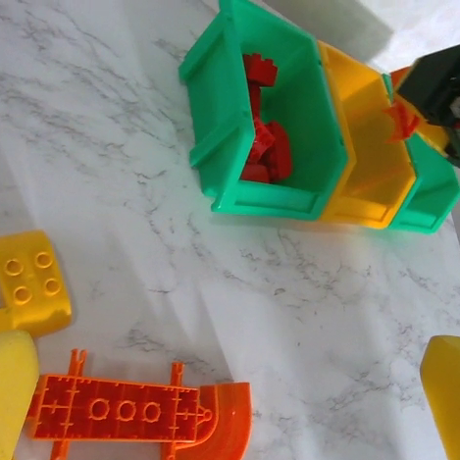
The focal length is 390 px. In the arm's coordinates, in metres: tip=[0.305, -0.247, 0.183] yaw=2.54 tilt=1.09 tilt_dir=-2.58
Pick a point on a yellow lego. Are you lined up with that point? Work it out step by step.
Yellow lego: pixel (28, 280)
Going straight down, the gripper lands at: (60, 380)
Gap right in the image ≈ -0.025 m
Gap up in the image ≈ 0.051 m
Image right, in the arm's axes = (cos(yaw), sin(yaw)) = (cos(2.54), sin(2.54)) = (-0.824, 0.566)
Image up, in the arm's axes = (-sin(yaw), cos(yaw)) = (-0.566, -0.824)
Move = gap right × image right + gap up × image up = -0.025 × (-0.824, 0.566) + 0.051 × (-0.566, -0.824) = (-0.008, -0.056) m
New position = tip + move = (0.305, -0.247) + (-0.008, -0.056) = (0.297, -0.303) m
Distance to move = √((-0.008)² + (-0.056)²) = 0.057 m
Lined up (within 0.02 m)? 0.057 ≥ 0.02, so no
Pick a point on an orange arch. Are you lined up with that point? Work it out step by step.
Orange arch: pixel (229, 432)
Going straight down, the gripper lands at: (60, 380)
Gap right in the image ≈ 0.119 m
Gap up in the image ≈ -0.027 m
Image right, in the arm's axes = (cos(yaw), sin(yaw)) = (cos(2.54), sin(2.54)) = (-0.824, 0.566)
Image up, in the arm's axes = (-sin(yaw), cos(yaw)) = (-0.566, -0.824)
Move = gap right × image right + gap up × image up = 0.119 × (-0.824, 0.566) + (-0.027) × (-0.566, -0.824) = (-0.083, 0.090) m
New position = tip + move = (0.305, -0.247) + (-0.083, 0.090) = (0.222, -0.157) m
Distance to move = √((-0.083)² + 0.090²) = 0.122 m
Lined up (within 0.02 m)? 0.122 ≥ 0.02, so no
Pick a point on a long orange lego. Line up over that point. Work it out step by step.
Long orange lego: pixel (119, 407)
Going straight down, the gripper lands at: (60, 380)
Gap right in the image ≈ 0.034 m
Gap up in the image ≈ -0.013 m
Image right, in the arm's axes = (cos(yaw), sin(yaw)) = (cos(2.54), sin(2.54)) = (-0.824, 0.566)
Image up, in the arm's axes = (-sin(yaw), cos(yaw)) = (-0.566, -0.824)
Move = gap right × image right + gap up × image up = 0.034 × (-0.824, 0.566) + (-0.013) × (-0.566, -0.824) = (-0.021, 0.030) m
New position = tip + move = (0.305, -0.247) + (-0.021, 0.030) = (0.284, -0.217) m
Distance to move = √((-0.021)² + 0.030²) = 0.037 m
Lined up to begin with (within 0.02 m)? 0.037 ≥ 0.02, so no
